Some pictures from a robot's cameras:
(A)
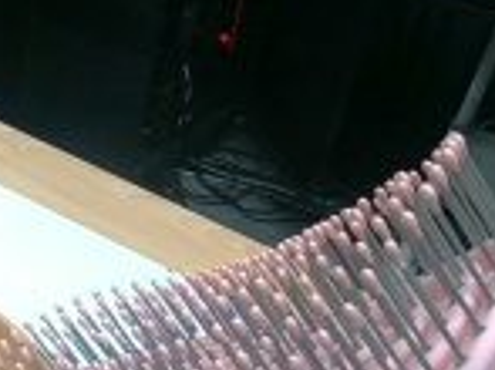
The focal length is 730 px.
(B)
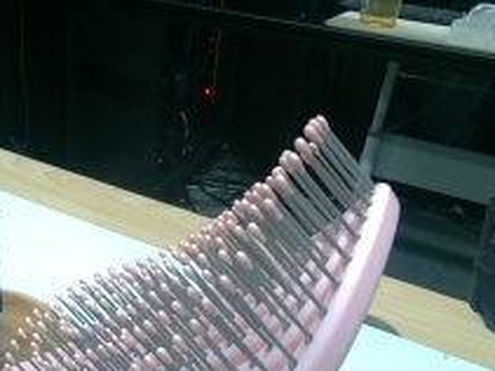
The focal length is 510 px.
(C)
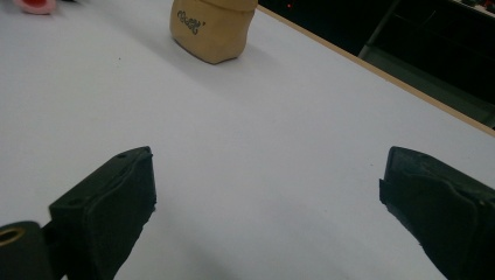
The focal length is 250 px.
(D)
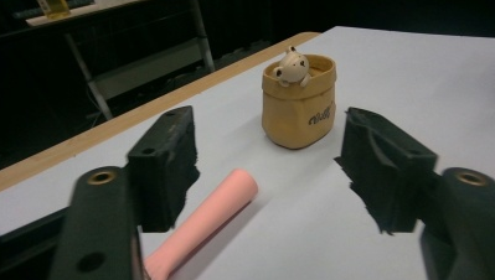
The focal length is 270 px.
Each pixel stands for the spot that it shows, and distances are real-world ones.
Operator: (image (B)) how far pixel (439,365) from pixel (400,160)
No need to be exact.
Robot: 1.3 meters
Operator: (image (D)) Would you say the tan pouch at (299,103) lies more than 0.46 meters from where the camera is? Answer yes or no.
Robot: no
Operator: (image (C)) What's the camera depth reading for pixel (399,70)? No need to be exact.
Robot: 1.5 meters
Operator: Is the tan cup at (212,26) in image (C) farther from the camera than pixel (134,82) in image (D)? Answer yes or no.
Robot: no
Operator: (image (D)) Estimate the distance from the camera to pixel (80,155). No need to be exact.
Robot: 0.3 meters
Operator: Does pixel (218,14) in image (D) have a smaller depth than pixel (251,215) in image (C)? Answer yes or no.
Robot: no
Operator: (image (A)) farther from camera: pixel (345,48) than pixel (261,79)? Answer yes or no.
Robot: no
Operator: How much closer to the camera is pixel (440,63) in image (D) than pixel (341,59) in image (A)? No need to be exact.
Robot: 1.2 meters
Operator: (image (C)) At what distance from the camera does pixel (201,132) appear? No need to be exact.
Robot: 0.2 meters
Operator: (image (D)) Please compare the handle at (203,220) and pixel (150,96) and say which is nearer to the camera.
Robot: the handle at (203,220)
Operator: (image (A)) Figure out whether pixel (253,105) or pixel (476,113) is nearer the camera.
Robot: pixel (476,113)
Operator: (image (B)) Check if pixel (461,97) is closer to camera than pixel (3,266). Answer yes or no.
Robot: no
